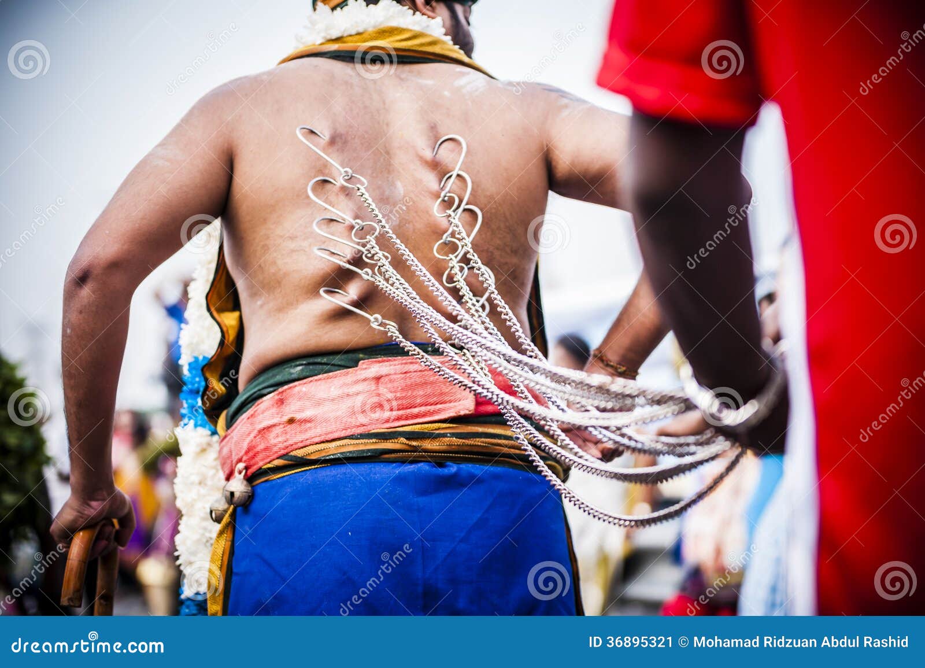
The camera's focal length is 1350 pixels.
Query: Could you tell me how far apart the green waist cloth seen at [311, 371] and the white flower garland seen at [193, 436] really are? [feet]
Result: They're about 1.2 ft apart.
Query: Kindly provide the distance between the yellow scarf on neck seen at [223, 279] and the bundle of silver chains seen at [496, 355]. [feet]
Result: About 1.4 ft, straight-line.
